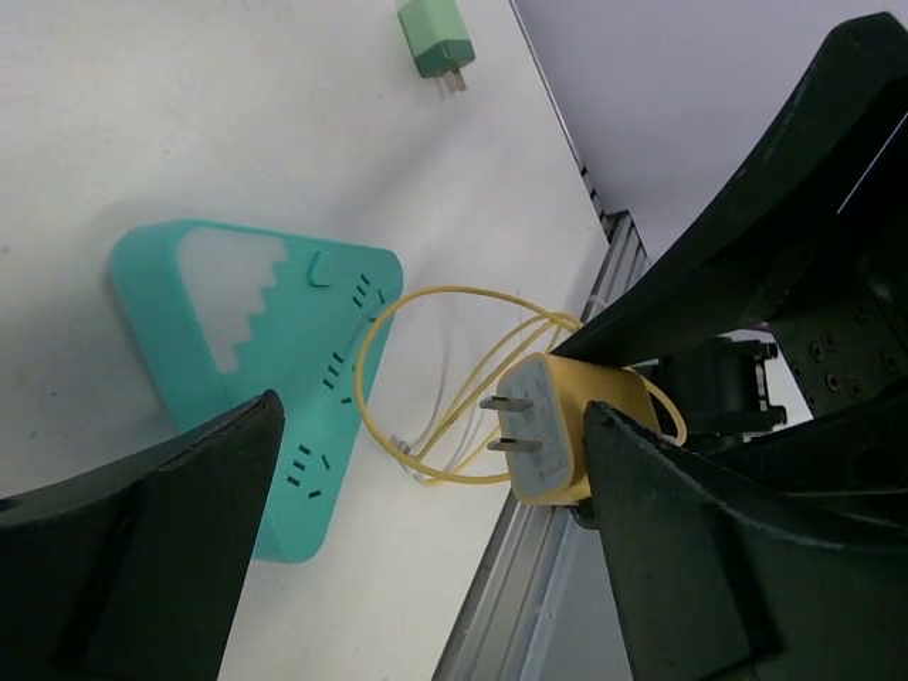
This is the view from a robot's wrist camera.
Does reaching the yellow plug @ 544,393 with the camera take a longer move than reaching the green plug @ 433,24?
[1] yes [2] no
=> 2
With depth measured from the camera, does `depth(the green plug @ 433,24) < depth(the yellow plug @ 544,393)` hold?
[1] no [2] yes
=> 1
